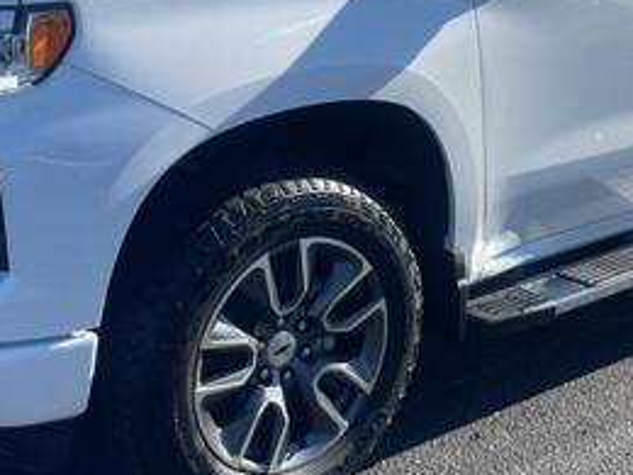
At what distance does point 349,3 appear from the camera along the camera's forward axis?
320cm

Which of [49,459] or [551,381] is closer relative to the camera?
[49,459]

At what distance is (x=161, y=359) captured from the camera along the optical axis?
301cm

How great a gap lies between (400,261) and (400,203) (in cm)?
22

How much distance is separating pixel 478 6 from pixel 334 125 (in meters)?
0.49

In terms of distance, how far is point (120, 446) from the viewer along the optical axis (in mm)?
3100

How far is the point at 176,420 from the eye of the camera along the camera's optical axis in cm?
308

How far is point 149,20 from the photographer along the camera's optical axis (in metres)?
2.87

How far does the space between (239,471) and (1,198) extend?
96cm

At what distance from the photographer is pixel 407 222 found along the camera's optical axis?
3.62m

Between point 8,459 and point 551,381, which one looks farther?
point 551,381

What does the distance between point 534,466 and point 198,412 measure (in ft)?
3.57

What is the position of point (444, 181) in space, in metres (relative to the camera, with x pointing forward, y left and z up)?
(3.52, -0.33, 0.15)

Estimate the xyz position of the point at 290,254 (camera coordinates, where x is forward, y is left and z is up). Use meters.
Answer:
(3.28, 0.06, -0.04)

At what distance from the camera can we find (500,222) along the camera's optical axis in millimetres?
3740

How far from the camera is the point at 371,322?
137 inches

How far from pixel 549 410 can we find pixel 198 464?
1370mm

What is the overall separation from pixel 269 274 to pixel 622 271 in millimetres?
1263

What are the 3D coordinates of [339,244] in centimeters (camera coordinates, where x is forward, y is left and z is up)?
(333, -6, -2)

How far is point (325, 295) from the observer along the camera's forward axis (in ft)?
11.1
